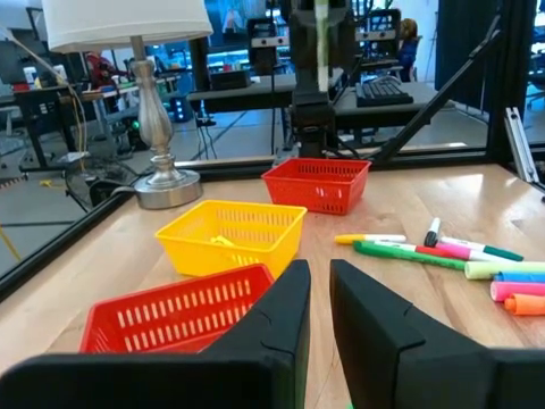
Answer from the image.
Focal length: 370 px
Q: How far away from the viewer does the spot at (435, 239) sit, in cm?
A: 45.1 cm
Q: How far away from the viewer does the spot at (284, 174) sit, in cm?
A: 67.1 cm
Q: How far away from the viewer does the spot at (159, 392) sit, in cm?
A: 3.6 cm
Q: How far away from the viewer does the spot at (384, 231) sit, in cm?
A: 50.8 cm
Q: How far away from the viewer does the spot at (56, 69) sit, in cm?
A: 355.0 cm
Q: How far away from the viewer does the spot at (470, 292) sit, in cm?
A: 36.5 cm
